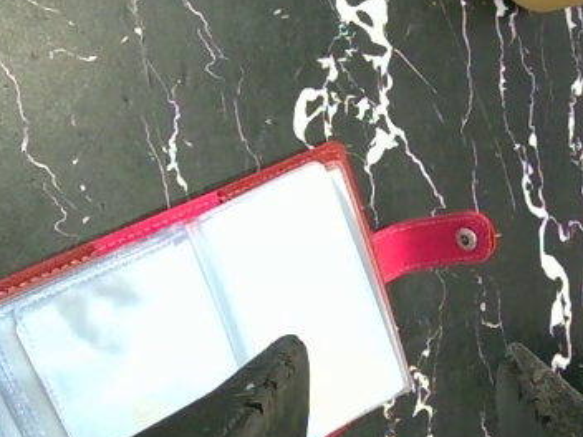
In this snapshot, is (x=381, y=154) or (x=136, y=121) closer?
(x=136, y=121)

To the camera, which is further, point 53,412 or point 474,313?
point 474,313

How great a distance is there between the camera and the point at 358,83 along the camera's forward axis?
28.5cm

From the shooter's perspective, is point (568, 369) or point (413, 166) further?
point (568, 369)

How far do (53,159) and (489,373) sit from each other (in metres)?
0.23

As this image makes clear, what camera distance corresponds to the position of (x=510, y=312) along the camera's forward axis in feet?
1.15

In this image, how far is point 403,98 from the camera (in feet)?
0.98

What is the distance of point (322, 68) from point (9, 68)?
0.11 metres

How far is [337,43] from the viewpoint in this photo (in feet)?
0.91

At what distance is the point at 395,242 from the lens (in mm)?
290

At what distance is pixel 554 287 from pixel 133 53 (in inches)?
10.10

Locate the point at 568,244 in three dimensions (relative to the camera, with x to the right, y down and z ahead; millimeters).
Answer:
(156, 14, 384)

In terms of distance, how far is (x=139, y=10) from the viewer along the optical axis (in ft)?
0.75

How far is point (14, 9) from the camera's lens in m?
0.21

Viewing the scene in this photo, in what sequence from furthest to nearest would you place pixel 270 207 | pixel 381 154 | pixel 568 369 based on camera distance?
pixel 568 369
pixel 381 154
pixel 270 207

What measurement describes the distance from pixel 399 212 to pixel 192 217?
3.96 inches

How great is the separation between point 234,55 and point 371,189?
0.253ft

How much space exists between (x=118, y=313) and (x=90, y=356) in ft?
0.04

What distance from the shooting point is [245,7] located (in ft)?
0.83

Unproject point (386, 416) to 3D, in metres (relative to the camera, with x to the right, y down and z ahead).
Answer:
(0.040, 0.083, 0.295)

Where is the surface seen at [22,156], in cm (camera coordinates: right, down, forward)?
(-7.1, -1.6, 20.9)

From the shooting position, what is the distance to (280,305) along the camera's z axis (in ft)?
0.80

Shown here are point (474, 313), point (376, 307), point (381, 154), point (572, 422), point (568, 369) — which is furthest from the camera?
point (568, 369)
